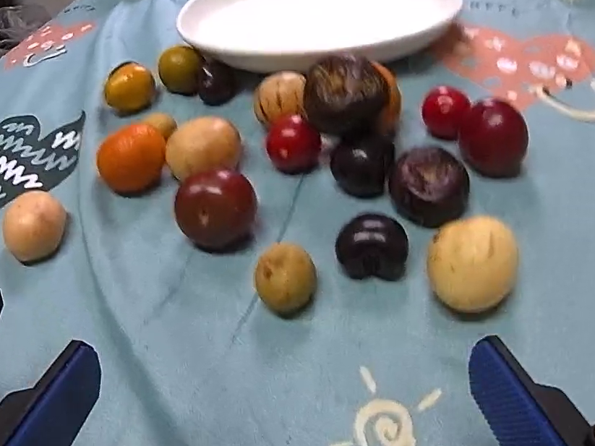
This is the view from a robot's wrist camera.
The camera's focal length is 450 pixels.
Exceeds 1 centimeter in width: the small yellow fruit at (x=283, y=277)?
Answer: yep
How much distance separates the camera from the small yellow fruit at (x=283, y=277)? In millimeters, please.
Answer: roughly 177 millimeters
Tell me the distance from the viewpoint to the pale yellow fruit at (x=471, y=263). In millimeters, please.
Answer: roughly 155 millimeters
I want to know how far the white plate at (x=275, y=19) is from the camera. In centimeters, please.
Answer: roughly 40.6 centimeters
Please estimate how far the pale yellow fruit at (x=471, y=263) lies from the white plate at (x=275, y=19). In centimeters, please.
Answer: roughly 33.7 centimeters
